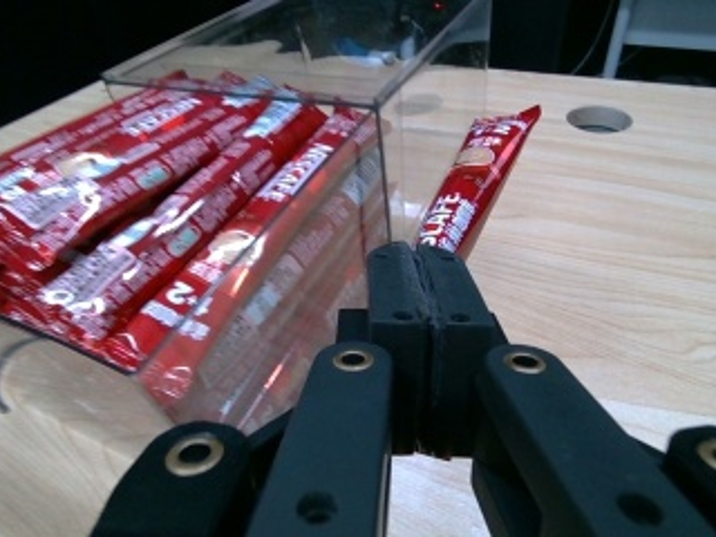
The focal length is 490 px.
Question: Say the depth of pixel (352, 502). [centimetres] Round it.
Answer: 5 cm

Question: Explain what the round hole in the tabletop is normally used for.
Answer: It is normally used for passing cables through the desk.

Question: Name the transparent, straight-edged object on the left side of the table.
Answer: A clear plastic box

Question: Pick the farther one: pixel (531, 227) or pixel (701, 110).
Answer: Pixel (701, 110)

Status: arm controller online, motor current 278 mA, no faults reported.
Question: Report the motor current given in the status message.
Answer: The motor current is 278 mA.

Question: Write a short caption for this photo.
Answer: Robot gripper near red snack packets

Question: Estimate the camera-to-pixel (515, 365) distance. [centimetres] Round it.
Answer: 7 cm

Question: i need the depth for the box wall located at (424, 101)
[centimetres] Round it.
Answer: 24 cm

